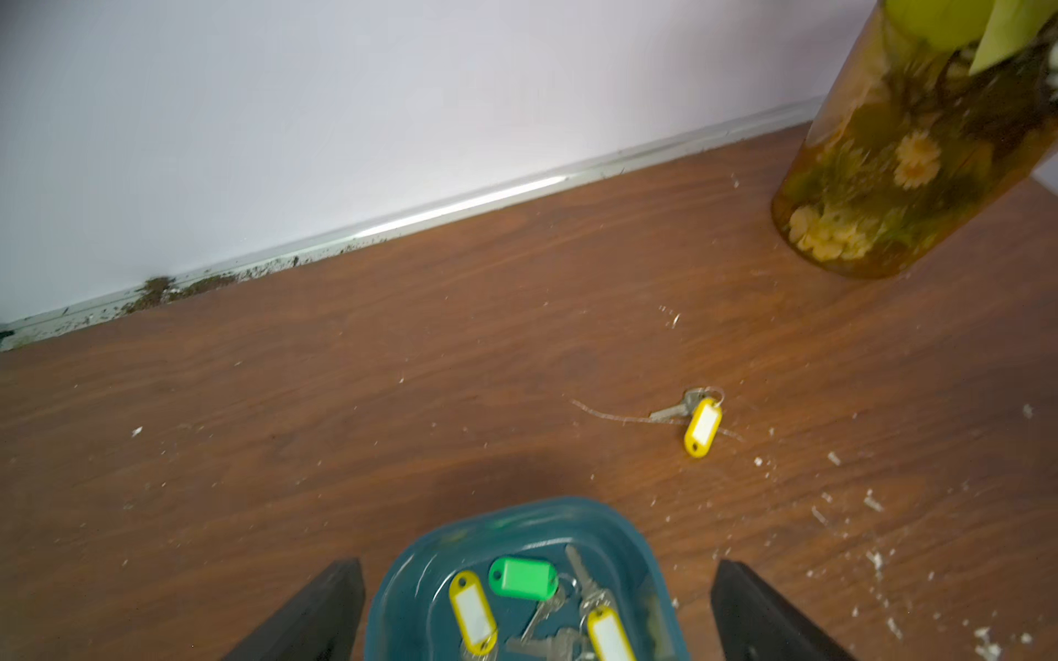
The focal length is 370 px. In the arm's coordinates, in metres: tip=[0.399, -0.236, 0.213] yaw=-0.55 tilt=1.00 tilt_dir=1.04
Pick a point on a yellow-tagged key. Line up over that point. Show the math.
Yellow-tagged key: at (468, 600)
Going straight down, the gripper lands at: (536, 576)
Error right in the image ≈ -0.044 m
Error up in the image ≈ -0.013 m
Image right, in the arm's axes = (cos(yaw), sin(yaw)) = (cos(-0.55), sin(-0.55)) = (0.853, -0.523)
Image up, in the arm's axes = (-sin(yaw), cos(yaw)) = (0.523, 0.853)
Move = error right * image right + error up * image up = -0.044 * (0.853, -0.523) + (-0.013) * (0.523, 0.853) = (-0.044, 0.012) m
Target = tip + move = (0.399, -0.236) + (-0.044, 0.012) = (0.355, -0.224) m
Length of the move = sqrt((-0.044)^2 + 0.012^2) = 0.046 m
Lined up already (within 0.02 m)? 0.046 >= 0.02, so no
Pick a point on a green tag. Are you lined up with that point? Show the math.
Green tag: at (523, 579)
Going straight down, the gripper lands at: (536, 576)
Error right in the image ≈ -0.008 m
Error up in the image ≈ -0.002 m
Image right, in the arm's axes = (cos(yaw), sin(yaw)) = (cos(-0.55), sin(-0.55)) = (0.853, -0.523)
Image up, in the arm's axes = (-sin(yaw), cos(yaw)) = (0.523, 0.853)
Move = error right * image right + error up * image up = -0.008 * (0.853, -0.523) + (-0.002) * (0.523, 0.853) = (-0.008, 0.002) m
Target = tip + move = (0.399, -0.236) + (-0.008, 0.002) = (0.391, -0.234) m
Length of the move = sqrt((-0.008)^2 + 0.002^2) = 0.008 m
Lined up (within 0.02 m)? 0.008 < 0.02, so yes
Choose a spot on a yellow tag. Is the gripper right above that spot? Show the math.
Yellow tag: at (703, 428)
Going straight down, the gripper lands at: (536, 576)
Error right in the image ≈ 0.132 m
Error up in the image ≈ 0.095 m
Image right, in the arm's axes = (cos(yaw), sin(yaw)) = (cos(-0.55), sin(-0.55)) = (0.853, -0.523)
Image up, in the arm's axes = (-sin(yaw), cos(yaw)) = (0.523, 0.853)
Move = error right * image right + error up * image up = 0.132 * (0.853, -0.523) + 0.095 * (0.523, 0.853) = (0.162, 0.012) m
Target = tip + move = (0.399, -0.236) + (0.162, 0.012) = (0.561, -0.224) m
Length of the move = sqrt(0.162^2 + 0.012^2) = 0.162 m
Lined up (within 0.02 m)? 0.162 >= 0.02, so no
